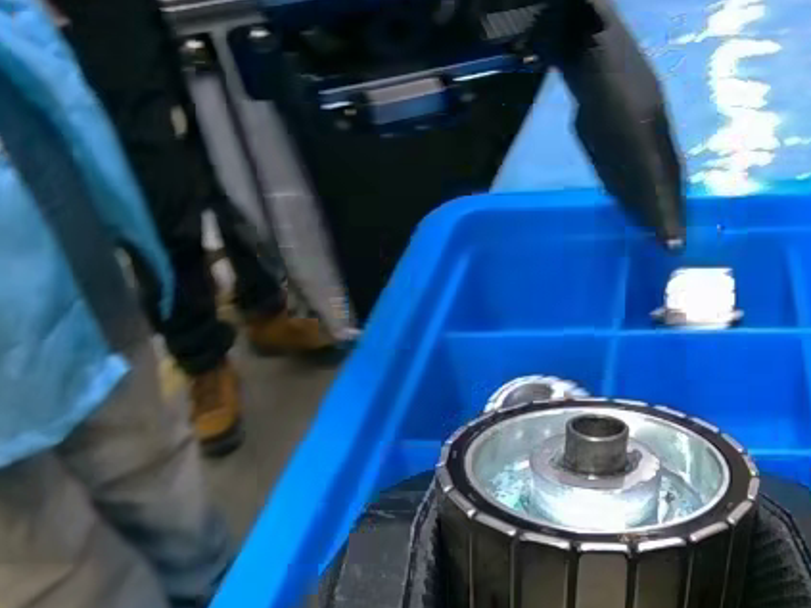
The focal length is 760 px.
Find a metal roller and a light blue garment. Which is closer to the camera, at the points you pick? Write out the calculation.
Metal roller: at (599, 516), depth ~ 7.9 cm
Light blue garment: at (0, 361), depth ~ 55.2 cm
Compare the depths: 7.9 < 55.2
Closer to the camera: metal roller
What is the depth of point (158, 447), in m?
0.842
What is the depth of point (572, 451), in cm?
8.5
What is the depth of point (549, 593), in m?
0.075
